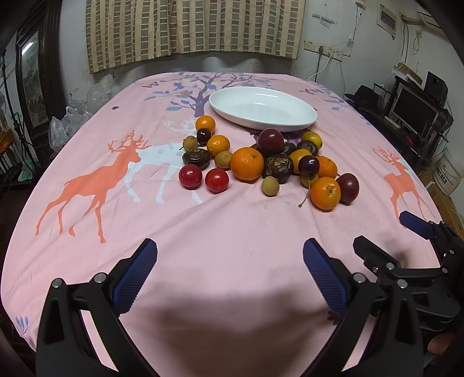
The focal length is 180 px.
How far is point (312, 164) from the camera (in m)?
0.214
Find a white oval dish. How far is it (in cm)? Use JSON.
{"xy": [255, 108], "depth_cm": 41.3}
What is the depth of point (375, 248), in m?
0.101
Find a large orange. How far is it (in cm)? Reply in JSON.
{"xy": [247, 161], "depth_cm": 22.3}
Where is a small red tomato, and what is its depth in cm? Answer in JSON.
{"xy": [216, 179], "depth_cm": 21.7}
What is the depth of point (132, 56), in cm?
78.5
